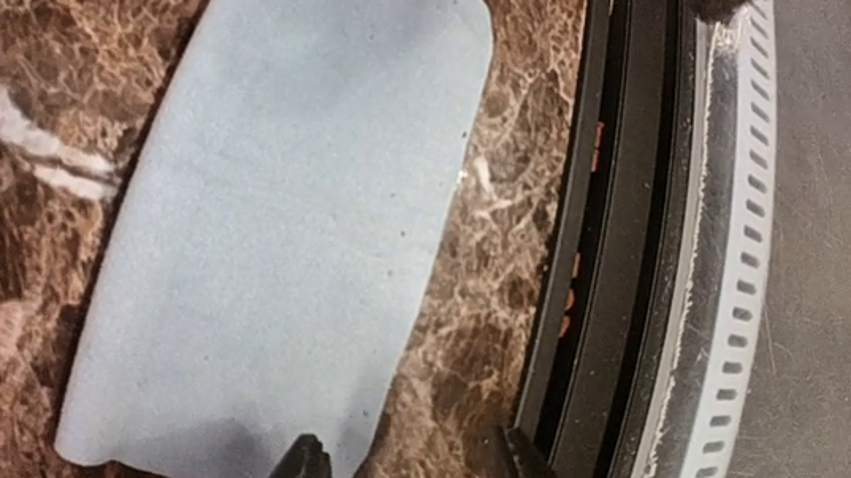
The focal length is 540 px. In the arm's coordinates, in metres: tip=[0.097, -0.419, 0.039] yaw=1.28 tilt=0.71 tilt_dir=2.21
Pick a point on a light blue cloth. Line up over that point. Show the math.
Light blue cloth: pixel (273, 250)
Where the gripper would land: (361, 418)
Error right in the image ≈ -0.019 m
Error up in the image ≈ 0.039 m
Image right, in the arm's axes = (cos(yaw), sin(yaw)) = (cos(1.28), sin(1.28)) = (0.287, 0.958)
Image up, in the arm's axes = (-sin(yaw), cos(yaw)) = (-0.958, 0.287)
Move = error right × image right + error up × image up = -0.019 × (0.287, 0.958) + 0.039 × (-0.958, 0.287) = (-0.043, -0.007) m
Target = tip + move = (0.097, -0.419) + (-0.043, -0.007) = (0.054, -0.426) m
Length of the move = √((-0.043)² + (-0.007)²) = 0.044 m
Lined up before moving (within 0.02 m)? 0.044 ≥ 0.02, so no
